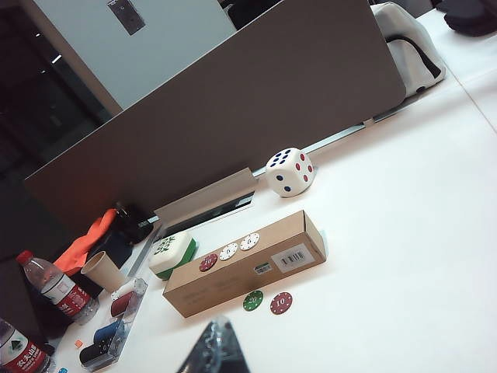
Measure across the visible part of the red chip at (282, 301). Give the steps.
True size ~ 3.7 cm
Edge pixels: (270, 308), (291, 298)
Apparent size = sqrt((291 - 270)**2 + (308 - 298)**2) = 23 px
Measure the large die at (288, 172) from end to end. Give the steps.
True size ~ 10.4 cm
Edge pixels: (268, 181), (311, 163)
Apparent size = sqrt((311 - 268)**2 + (181 - 163)**2) = 47 px
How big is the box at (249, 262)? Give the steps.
True size ~ 29.8 cm
Edge pixels: (166, 298), (318, 233)
Apparent size = sqrt((318 - 166)**2 + (298 - 233)**2) = 165 px
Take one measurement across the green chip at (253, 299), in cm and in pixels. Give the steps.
True size ~ 3.8 cm
Edge pixels: (245, 308), (261, 292)
Apparent size = sqrt((261 - 245)**2 + (308 - 292)**2) = 23 px
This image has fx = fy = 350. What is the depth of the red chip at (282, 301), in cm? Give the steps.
Depth = focal length * true size / apparent size = 350 * 3.7 / 23 = 56.3 cm
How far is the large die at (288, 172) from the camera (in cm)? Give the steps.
Depth = focal length * true size / apparent size = 350 * 10.4 / 47 = 77.4 cm
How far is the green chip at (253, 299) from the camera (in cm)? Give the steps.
Depth = focal length * true size / apparent size = 350 * 3.8 / 23 = 57.8 cm
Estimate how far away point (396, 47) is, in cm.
77.9
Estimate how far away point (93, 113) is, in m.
3.225
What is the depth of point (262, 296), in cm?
58.1
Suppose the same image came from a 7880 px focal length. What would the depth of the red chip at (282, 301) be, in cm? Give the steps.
Depth = focal length * true size / apparent size = 7880 * 3.7 / 23 = 1267.7 cm
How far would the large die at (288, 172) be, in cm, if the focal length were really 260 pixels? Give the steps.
Depth = focal length * true size / apparent size = 260 * 10.4 / 47 = 57.5 cm
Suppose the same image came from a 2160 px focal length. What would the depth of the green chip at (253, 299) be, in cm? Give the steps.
Depth = focal length * true size / apparent size = 2160 * 3.8 / 23 = 356.9 cm
